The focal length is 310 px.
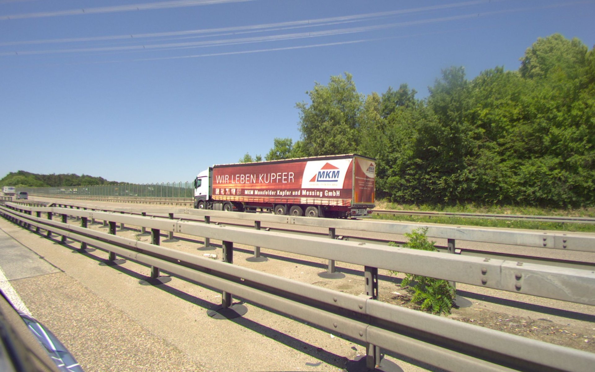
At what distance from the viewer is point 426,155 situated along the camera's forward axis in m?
26.1

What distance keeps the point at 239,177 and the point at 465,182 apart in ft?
57.3

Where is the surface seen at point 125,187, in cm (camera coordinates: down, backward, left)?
(48, -6273, 3401)

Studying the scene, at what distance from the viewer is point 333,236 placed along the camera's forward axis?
1157 cm

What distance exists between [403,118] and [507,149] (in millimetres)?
9942

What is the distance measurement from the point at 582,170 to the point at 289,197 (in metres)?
19.1

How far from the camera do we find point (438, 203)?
25.7 m

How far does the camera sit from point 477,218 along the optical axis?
19.9 meters

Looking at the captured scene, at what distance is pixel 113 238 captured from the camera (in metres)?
10.1

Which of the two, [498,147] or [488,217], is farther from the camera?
[498,147]

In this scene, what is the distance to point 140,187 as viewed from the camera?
57.2 metres

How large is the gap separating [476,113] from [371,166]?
13.7 meters

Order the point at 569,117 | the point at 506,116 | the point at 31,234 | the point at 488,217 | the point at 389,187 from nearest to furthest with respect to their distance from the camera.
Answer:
the point at 31,234
the point at 389,187
the point at 488,217
the point at 569,117
the point at 506,116

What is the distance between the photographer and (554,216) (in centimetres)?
2039

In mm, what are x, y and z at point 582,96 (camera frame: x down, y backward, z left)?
(-5841, -20934, -19629)

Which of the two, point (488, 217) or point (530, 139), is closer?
point (488, 217)

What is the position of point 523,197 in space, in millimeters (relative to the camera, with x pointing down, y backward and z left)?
(866, -21784, -16227)

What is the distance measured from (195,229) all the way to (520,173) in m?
23.7

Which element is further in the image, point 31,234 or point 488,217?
point 488,217

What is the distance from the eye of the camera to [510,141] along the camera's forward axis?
24.5m

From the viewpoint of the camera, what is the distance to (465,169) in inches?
945

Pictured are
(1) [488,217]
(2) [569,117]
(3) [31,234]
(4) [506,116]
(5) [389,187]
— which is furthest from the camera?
(4) [506,116]

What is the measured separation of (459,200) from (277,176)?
602 inches
